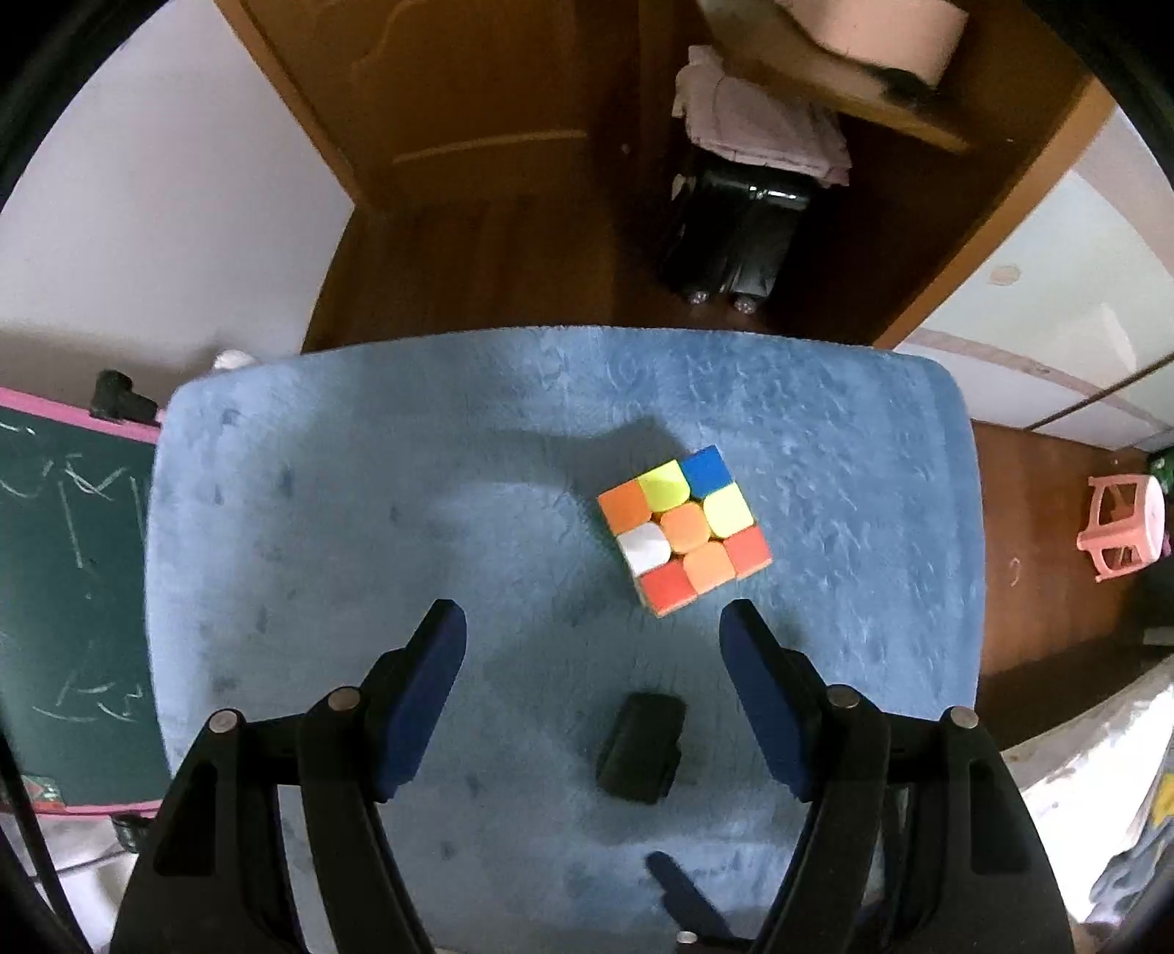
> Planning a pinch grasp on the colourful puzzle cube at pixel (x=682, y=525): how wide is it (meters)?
I'd put it at 0.054 m.
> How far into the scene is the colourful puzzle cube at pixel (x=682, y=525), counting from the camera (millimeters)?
Approximately 175 mm.
